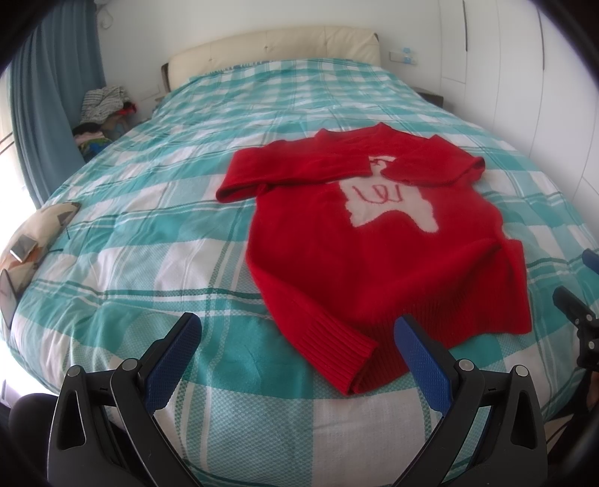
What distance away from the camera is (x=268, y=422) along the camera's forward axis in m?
0.118

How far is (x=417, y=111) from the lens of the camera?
608 millimetres

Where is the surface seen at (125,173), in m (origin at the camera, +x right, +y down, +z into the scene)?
(-0.491, -0.218, 0.501)

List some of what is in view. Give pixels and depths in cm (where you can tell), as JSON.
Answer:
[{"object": "small red knitted sweater", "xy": [337, 255], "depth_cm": 22.1}, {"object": "patterned cushion", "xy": [34, 240]}, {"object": "cream headboard", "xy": [277, 49]}]

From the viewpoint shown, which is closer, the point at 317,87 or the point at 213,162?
the point at 213,162

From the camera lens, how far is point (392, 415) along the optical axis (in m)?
0.115

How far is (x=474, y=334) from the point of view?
145mm

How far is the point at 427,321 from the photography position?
0.154 metres

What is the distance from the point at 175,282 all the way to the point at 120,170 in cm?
58.4

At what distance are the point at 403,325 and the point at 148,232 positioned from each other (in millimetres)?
344

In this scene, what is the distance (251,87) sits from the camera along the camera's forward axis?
113.6cm

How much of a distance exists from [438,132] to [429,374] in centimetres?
60.9

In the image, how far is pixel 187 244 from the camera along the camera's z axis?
0.263 metres

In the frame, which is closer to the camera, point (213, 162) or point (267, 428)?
point (267, 428)

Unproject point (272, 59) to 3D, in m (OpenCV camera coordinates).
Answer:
(-0.172, -1.320, 1.201)

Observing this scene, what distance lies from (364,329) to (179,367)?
0.122 meters

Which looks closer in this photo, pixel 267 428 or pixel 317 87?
pixel 267 428

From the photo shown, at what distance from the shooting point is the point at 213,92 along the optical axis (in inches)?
45.98
